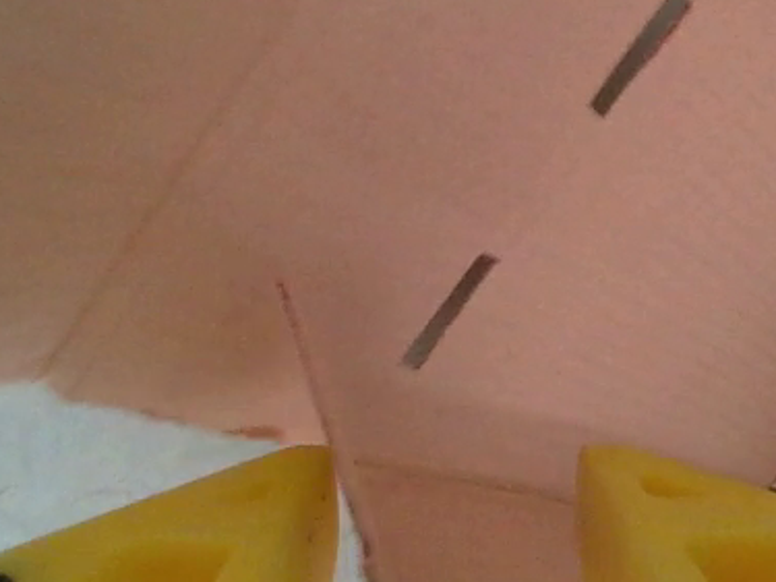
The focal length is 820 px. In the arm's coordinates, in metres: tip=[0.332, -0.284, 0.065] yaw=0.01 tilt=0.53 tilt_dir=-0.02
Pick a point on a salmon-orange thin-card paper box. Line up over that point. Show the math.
Salmon-orange thin-card paper box: at (359, 71)
Spot straight below the gripper: (311, 297)
Offset right in the image ≈ 0.010 m
Offset up in the image ≈ 0.035 m
Image right, in the arm's axes = (cos(yaw), sin(yaw)) = (cos(0.01), sin(0.01)) = (1.000, 0.010)
Image up, in the arm's axes = (-sin(yaw), cos(yaw)) = (-0.010, 1.000)
Move = offset right * image right + offset up * image up = 0.010 * (1.000, 0.010) + 0.035 * (-0.010, 1.000) = (0.010, 0.035) m
Target = tip + move = (0.332, -0.284) + (0.010, 0.035) = (0.342, -0.249) m
Length of the move = sqrt(0.010^2 + 0.035^2) = 0.036 m
Lined up already (within 0.02 m)? 0.036 >= 0.02, so no
